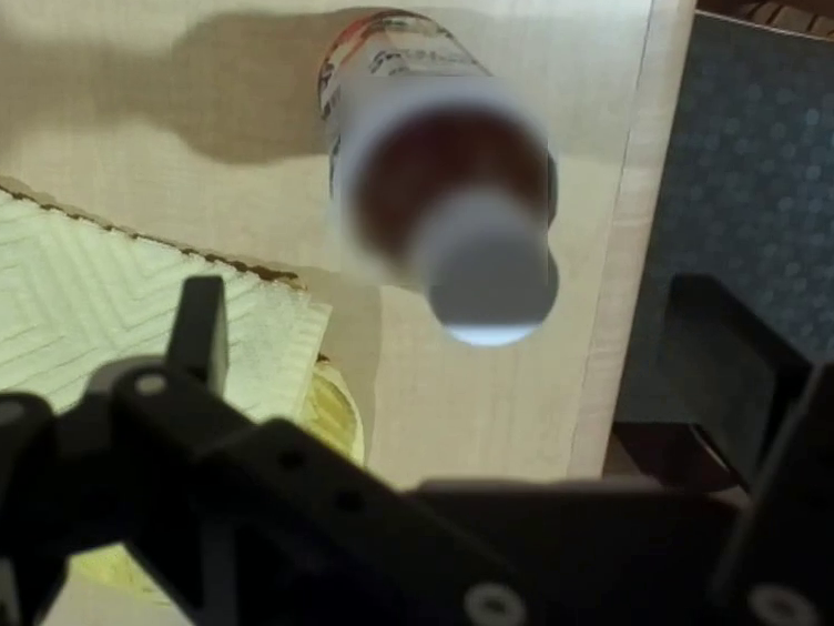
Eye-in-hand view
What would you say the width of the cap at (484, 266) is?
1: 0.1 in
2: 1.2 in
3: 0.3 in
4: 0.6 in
2
